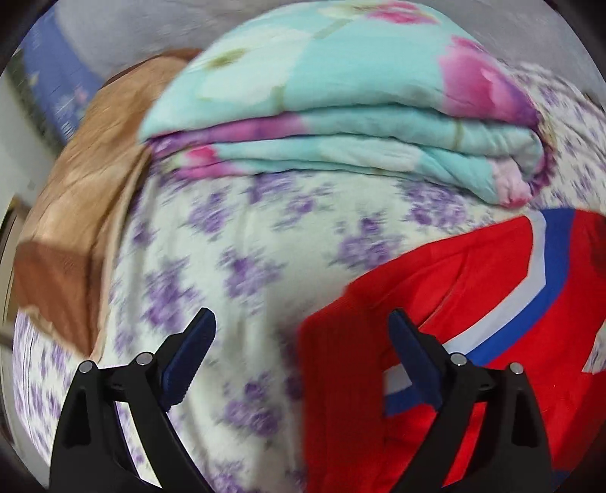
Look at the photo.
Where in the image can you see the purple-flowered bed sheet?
(246, 247)
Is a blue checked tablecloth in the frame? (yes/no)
no
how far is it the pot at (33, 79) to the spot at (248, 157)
no pot in this image
